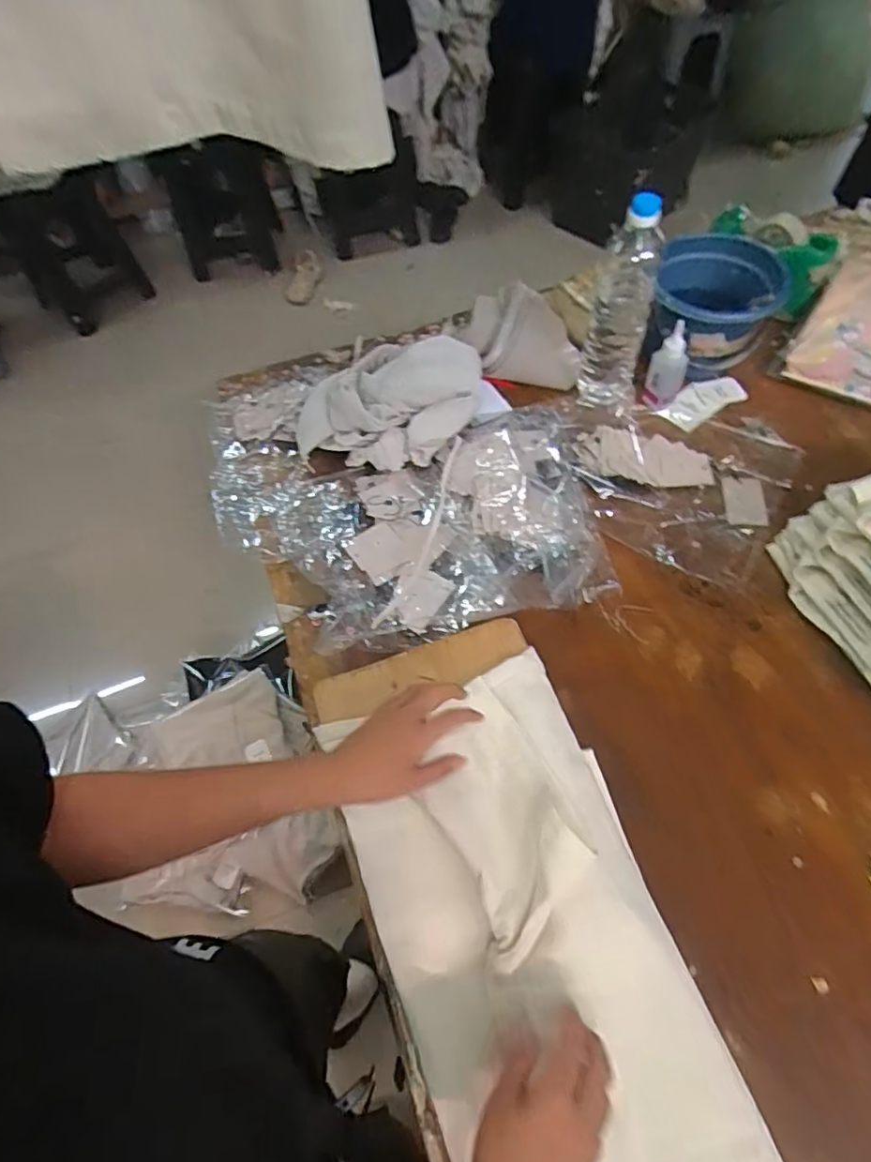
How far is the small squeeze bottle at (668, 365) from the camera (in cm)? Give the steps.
Endpoints: (679, 319), (656, 410)
True span: about 13.4 cm
Span in the image = sqrt((679 - 656)^2 + (410 - 319)^2) = 94 px
Focal length: about 580 px
Depth = focal length * true span / span in the image = 580 * 13.4 / 94 = 82.7 cm
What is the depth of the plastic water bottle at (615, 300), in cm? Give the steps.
Endpoints: (645, 190), (601, 407)
True span: about 30.0 cm
Span in the image = sqrt((645 - 601)^2 + (407 - 190)^2) = 221 px
Depth = focal length * true span / span in the image = 580 * 30.0 / 221 = 78.7 cm
